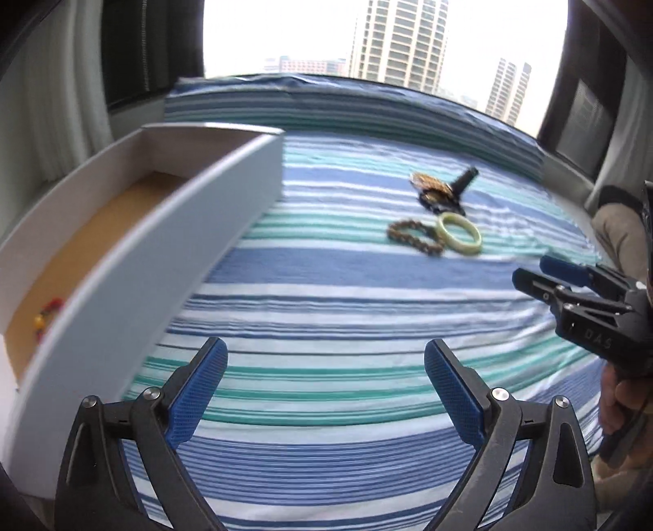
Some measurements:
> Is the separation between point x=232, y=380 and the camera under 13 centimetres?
no
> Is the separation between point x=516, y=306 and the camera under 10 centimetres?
no
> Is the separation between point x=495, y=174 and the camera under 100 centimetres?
yes
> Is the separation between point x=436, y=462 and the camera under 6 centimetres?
no
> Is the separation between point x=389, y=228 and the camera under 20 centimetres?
no
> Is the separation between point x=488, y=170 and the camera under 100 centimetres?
yes
